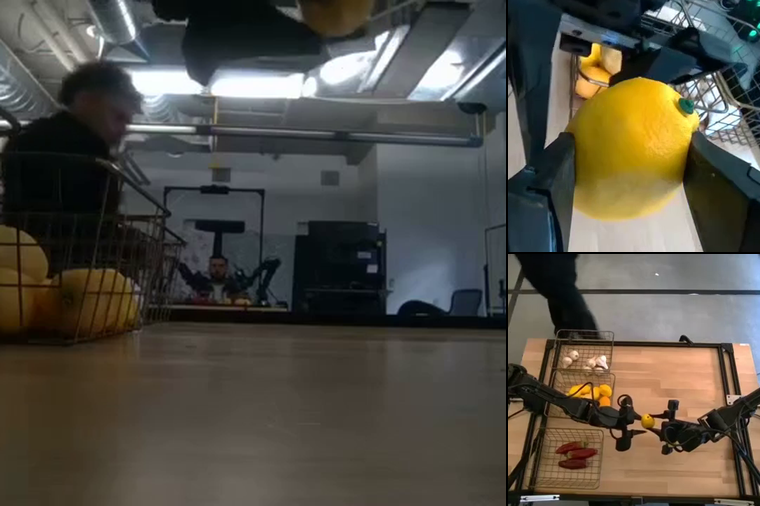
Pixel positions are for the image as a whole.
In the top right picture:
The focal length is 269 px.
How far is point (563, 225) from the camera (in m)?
0.080
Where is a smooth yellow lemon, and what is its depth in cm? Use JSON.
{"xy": [631, 149], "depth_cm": 8.9}
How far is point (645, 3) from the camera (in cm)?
15.2
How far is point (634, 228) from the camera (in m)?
0.333
